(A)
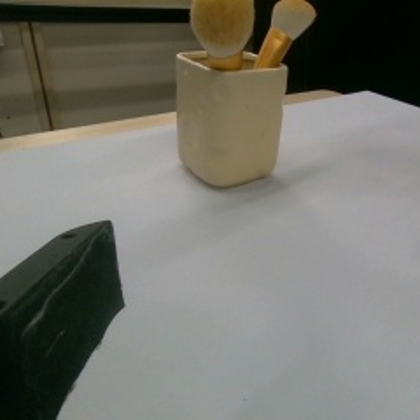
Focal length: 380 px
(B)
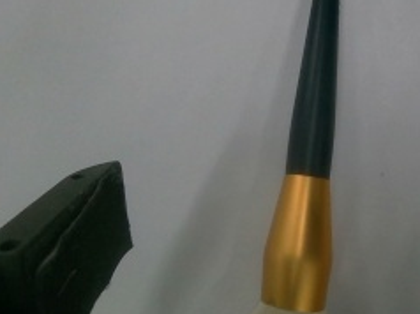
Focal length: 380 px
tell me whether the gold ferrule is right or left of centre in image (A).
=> right
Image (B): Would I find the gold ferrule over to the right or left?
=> right
